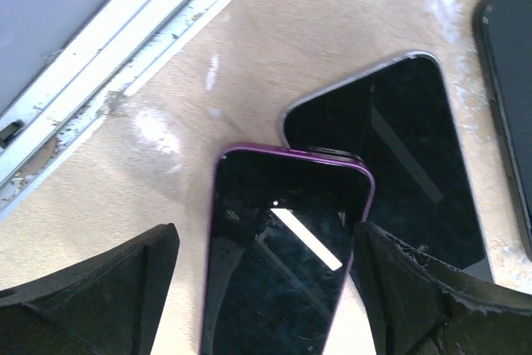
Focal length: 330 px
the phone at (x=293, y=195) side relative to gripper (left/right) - right
